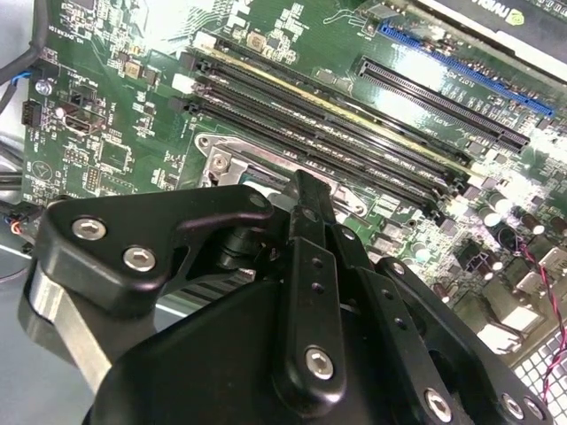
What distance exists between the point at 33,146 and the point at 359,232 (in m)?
0.199

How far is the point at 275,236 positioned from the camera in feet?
0.379

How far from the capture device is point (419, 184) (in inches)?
7.48

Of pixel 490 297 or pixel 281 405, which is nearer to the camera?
pixel 281 405

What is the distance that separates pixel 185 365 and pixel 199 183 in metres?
0.150

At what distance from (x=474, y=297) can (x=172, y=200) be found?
20.6 centimetres

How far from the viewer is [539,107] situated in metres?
0.160

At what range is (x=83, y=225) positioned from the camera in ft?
0.238

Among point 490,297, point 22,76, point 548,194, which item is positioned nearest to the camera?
point 22,76

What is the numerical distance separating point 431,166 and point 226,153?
109mm

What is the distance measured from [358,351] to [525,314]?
6.49 inches

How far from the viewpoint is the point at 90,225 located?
0.241 ft

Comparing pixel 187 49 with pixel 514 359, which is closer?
pixel 187 49

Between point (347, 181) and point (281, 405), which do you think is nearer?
point (281, 405)

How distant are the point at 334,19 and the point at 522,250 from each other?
153mm

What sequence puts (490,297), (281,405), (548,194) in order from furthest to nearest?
(490,297) → (548,194) → (281,405)

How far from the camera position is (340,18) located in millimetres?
160

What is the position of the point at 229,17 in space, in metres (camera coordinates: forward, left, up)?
(0.164, 0.025, 0.091)

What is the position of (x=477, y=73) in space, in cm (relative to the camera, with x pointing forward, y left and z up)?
(15.3, -8.6, 6.0)

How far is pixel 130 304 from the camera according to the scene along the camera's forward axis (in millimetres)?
69

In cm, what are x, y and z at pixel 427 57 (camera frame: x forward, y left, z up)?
(16.5, -6.9, 7.2)

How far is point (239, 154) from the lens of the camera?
191 mm

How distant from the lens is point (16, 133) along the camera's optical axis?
215mm
